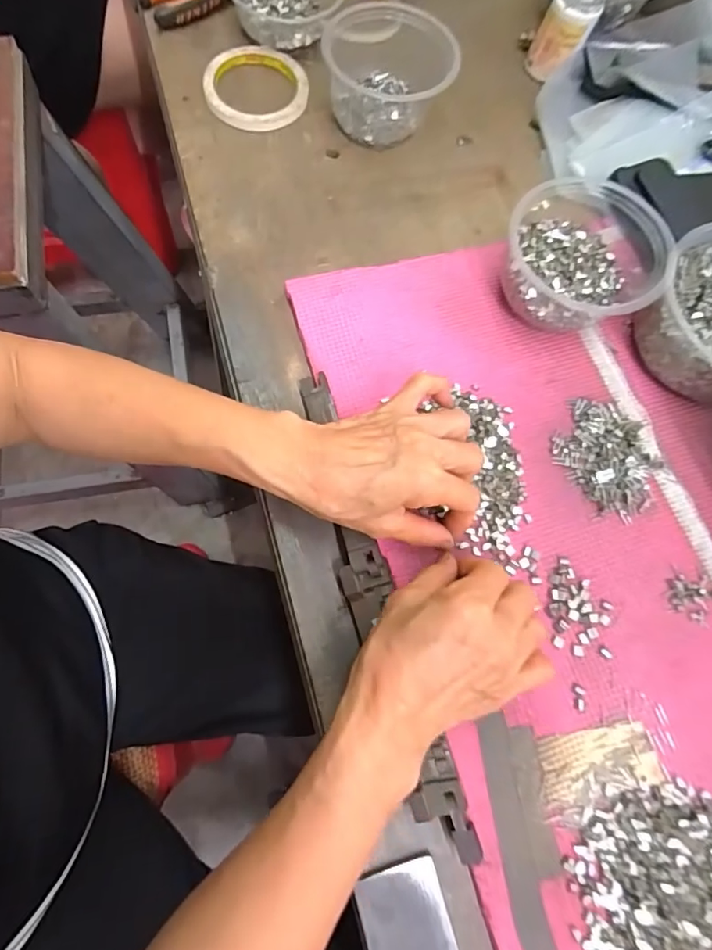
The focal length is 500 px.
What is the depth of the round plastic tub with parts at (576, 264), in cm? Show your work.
Edge pixels: (505, 250), (673, 249)
Physical size ≈ 12.9 cm
Size in the image = √((673 - 505)² + (250 - 249)²) = 168 px
Distance from the camera = focal length × physical size / size in the image = 500 × 12.9 / 168 = 38.4 cm
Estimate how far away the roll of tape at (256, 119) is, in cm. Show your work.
Edge pixels: (202, 87), (309, 87)
Physical size ≈ 10.2 cm
Size in the image = 309 - 202 = 107 px
Distance from the camera = focal length × physical size / size in the image = 500 × 10.2 / 107 = 47.7 cm
